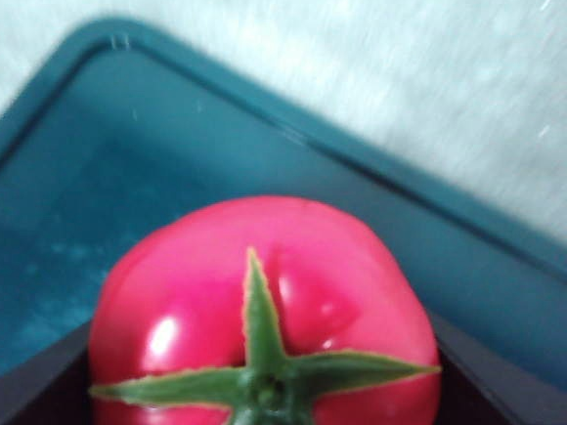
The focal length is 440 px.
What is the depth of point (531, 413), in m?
0.070
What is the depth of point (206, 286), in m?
0.088
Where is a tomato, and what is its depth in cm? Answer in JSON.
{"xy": [300, 339], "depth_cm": 8.5}
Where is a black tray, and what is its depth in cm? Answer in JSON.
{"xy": [131, 133], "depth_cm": 17.2}
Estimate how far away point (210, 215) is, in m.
0.103
